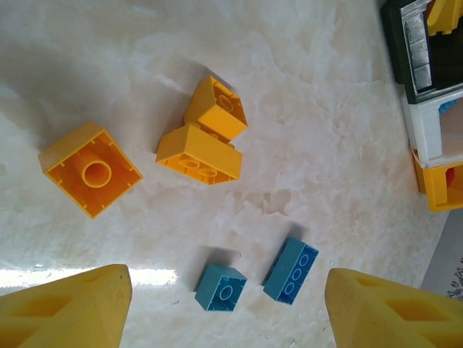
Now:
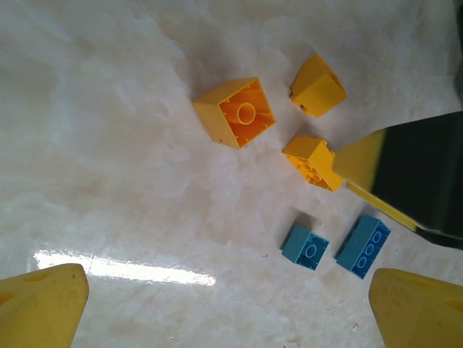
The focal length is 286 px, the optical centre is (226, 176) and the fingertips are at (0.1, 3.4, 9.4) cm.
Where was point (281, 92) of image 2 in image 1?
[171, 122]
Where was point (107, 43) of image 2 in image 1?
out of view
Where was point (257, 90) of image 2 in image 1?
[109, 144]
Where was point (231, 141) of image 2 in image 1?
[82, 208]
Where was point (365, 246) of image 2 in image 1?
[292, 272]
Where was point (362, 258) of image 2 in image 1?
[289, 284]
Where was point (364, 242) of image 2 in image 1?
[290, 267]
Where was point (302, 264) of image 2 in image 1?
[216, 309]
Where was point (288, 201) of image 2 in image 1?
[197, 240]
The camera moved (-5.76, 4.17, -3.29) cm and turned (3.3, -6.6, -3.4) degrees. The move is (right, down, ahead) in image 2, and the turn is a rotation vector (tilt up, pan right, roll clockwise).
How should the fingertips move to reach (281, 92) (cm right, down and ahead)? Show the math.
Match in image 1: (171, 122)
Lens distortion: small
With the camera's turn undone = (171, 122) rotated by (-3.3, 6.6, 3.4) degrees = (208, 137)
Parallax in x = 208 - 281 = -73 px
Pixels from centre = 208 - 226 = -18 px
Depth = (focal length · move right - pixels from centre · move ahead) / parallax = (286 · (-5.76) - (-18) · (-3.29)) / (-73) = (-1647.36 - 59.22) / (-73) = -1706.58 / (-73) = 23.4 cm
Right of the camera = (x - centre x) · depth / focal length = (281 - 226) · 23.4 / 286 = 4.5 cm
Down from the camera = (y - centre y) · depth / focal length = (92 - 176) · 23.4 / 286 = -6.9 cm
Offset = (right, down, depth) - fingertips = (4.5, -6.9, 23.4) - (0.1, 3.4, 9.4) = (4.4, -10.3, 14.0) cm
Is that point where the fingertips would close? no
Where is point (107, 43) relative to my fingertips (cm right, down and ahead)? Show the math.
Match in image 1: out of view, so can't triangulate
Estimated depth ≈ 16.4 cm
Right of the camera = (x - centre x) · depth / focal length = (107 - 226) · 16.4 / 286 = -6.8 cm
Down from the camera = (y - centre y) · depth / focal length = (43 - 176) · 16.4 / 286 = -7.6 cm
Offset = (right, down, depth) - fingertips = (-6.8, -7.6, 16.4) - (0.1, 3.4, 9.4) = (-6.9, -11.0, 7.0) cm
Is that point where the fingertips would close? no
